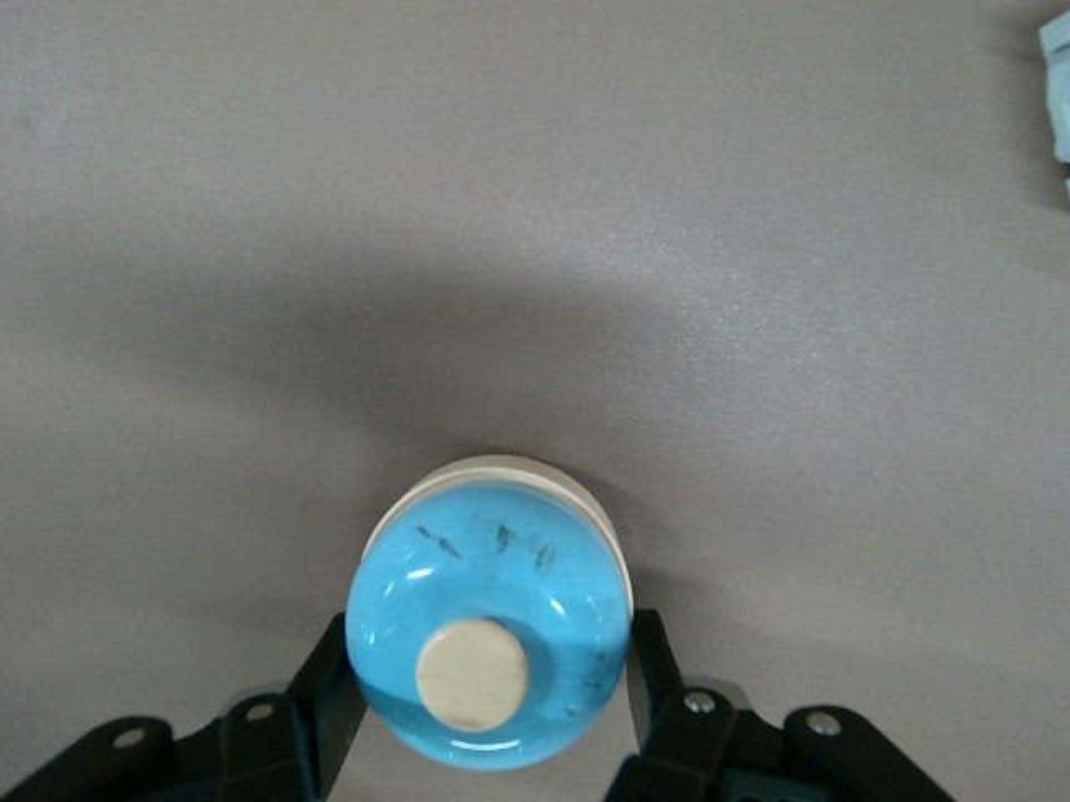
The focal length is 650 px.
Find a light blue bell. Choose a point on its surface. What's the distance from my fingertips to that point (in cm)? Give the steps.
Where the fingertips would meet: pixel (496, 639), depth ≈ 16.4 cm
Light blue bell: pixel (489, 630), depth ≈ 10.9 cm
Ahead = object depth - fingertip depth = 10.9 - 16.4 = -5.5 cm
Right of the fingertips ≈ 0.2 cm
Down from the fingertips ≈ -2.1 cm
Total distance = sqrt(ahead^2 + right^2 + down^2) = sqrt((-5.5)^2 + 0.2^2 + (-2.1)^2) = 5.9 cm
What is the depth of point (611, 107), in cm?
14.7
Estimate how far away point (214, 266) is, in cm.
15.5
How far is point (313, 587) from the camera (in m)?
0.164
